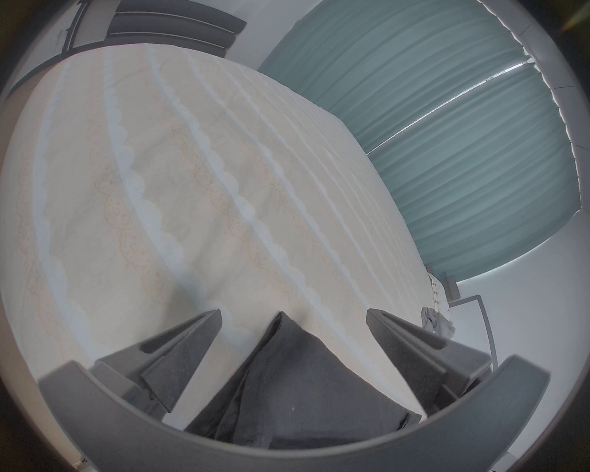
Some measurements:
Question: The spot at (330, 101) or the spot at (257, 312), which one's closer?
Answer: That's the spot at (257, 312).

Question: What's the distance from my viewpoint to the spot at (169, 163)?
Answer: The spot at (169, 163) sits about 0.11 meters away.

Question: So how far is the spot at (330, 101) from the spot at (378, 163)?
Answer: Around 0.79 meters, point to point.

Question: From this vantage point, how far off is the spot at (438, 250)?
Answer: It's roughly 1.33 meters from the lens.

Question: Tell me how far into the scene the spot at (378, 163) sits, measured from the camera.
Answer: Estimated at 1.31 meters.

Question: Distance of the spot at (340, 256) from the lens?
Answer: 0.23 meters, roughly.

Question: Need depth of the spot at (417, 205) from the camera.
Answer: Roughly 1.28 meters.

